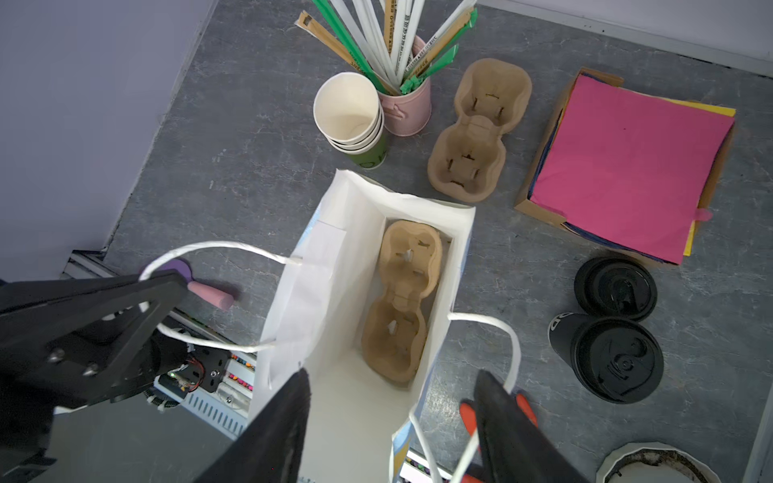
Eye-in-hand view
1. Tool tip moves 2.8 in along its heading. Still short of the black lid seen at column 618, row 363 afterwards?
Yep
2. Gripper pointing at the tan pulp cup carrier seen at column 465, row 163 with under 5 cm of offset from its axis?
Nope
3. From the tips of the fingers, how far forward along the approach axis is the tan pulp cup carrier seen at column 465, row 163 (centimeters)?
About 38.8 cm
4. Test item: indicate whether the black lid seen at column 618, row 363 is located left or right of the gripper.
Right
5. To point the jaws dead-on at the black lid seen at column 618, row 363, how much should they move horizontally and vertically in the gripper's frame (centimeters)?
Right by 24.7 cm; down by 16.1 cm
